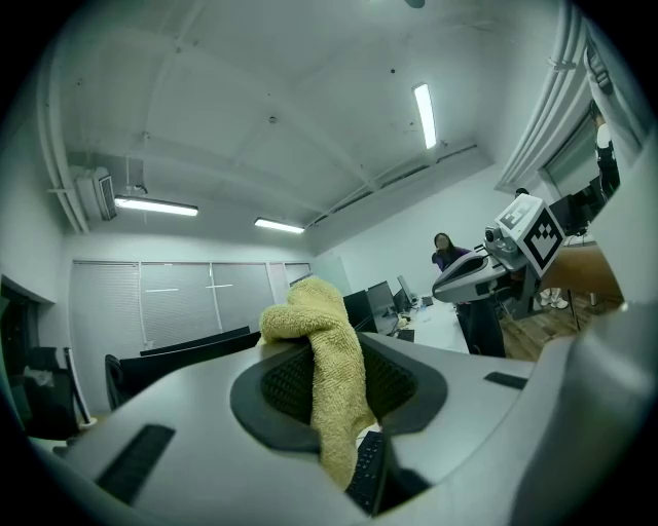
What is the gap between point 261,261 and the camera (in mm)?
3241

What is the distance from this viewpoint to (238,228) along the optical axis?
3.006 meters

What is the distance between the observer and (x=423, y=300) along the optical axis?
174.3 centimetres

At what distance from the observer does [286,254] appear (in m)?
3.895

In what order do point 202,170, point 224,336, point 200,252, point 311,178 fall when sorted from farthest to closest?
point 311,178, point 200,252, point 202,170, point 224,336

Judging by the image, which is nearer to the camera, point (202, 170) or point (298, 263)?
point (202, 170)

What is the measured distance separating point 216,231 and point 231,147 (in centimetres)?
159.1

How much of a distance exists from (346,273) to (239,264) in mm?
2567

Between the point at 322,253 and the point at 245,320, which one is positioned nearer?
the point at 245,320

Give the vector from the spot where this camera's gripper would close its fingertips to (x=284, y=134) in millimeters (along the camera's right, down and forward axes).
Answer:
(-700, -1926, 1785)

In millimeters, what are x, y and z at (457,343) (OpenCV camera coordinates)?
(709, 477, 663)

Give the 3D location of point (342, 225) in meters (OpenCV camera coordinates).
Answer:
(0.342, -0.942, 4.265)

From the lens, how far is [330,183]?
332.4cm

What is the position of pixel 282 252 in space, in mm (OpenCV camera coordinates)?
(-1220, -173, 3802)

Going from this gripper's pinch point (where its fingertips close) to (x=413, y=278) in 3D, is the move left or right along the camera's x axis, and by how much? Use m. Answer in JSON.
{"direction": "right", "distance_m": 1.824}

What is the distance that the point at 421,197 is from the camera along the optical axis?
3142 millimetres

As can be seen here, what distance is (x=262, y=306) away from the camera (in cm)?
286.0

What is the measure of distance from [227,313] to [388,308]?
253.8cm

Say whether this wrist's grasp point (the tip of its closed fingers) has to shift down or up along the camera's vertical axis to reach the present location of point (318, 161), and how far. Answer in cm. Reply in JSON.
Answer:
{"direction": "up", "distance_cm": 188.9}

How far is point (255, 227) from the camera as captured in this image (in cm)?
337.6

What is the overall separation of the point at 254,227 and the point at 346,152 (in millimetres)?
2554

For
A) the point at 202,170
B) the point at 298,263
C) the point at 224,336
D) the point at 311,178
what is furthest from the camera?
the point at 298,263

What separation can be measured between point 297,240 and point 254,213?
4.705 feet

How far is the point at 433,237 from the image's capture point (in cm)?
297.8

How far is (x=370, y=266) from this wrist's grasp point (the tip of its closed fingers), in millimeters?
3743

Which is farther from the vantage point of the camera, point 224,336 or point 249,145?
point 249,145

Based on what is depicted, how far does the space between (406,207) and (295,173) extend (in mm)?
2572
